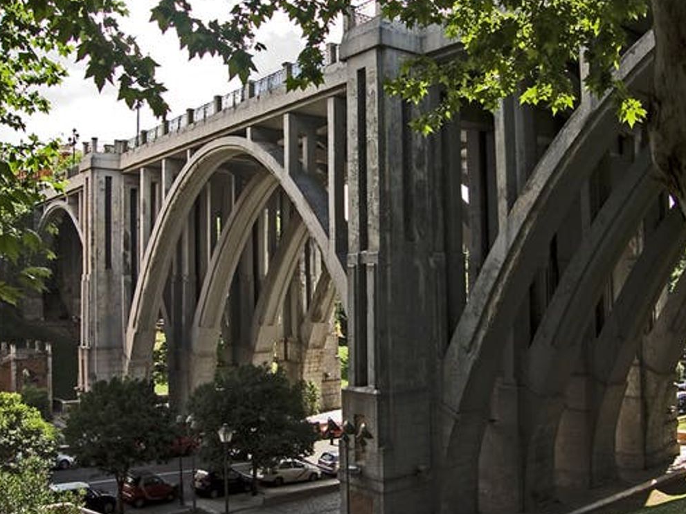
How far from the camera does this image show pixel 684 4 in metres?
3.25

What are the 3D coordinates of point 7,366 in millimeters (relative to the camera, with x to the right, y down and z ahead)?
(-16992, 5540, 38672)

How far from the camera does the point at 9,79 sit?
11080 millimetres

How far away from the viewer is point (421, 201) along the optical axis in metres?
16.2

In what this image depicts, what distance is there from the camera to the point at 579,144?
45.5 ft

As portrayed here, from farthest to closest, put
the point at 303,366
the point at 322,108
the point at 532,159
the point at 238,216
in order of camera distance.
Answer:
the point at 303,366 → the point at 238,216 → the point at 322,108 → the point at 532,159

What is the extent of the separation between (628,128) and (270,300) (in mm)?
19459

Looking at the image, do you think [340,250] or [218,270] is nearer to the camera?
[340,250]

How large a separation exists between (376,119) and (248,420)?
10252 millimetres

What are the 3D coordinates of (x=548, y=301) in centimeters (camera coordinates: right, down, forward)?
(487, 106, 1780)

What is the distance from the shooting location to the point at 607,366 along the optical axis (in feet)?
62.8

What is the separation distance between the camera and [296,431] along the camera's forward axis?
73.0 feet

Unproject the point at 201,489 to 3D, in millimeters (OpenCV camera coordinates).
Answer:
(-4179, 6888, 22465)

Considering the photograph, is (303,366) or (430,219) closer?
(430,219)

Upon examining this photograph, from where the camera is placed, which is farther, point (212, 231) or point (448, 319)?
point (212, 231)

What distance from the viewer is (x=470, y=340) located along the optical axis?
1568 centimetres

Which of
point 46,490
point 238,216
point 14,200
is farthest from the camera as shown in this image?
point 238,216

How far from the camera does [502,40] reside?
8913 millimetres

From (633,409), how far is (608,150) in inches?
348

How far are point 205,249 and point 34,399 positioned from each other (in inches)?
453

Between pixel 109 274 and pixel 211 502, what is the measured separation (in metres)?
13.6

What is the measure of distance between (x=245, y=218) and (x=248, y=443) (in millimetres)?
10593

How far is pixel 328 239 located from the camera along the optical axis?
18.1 m
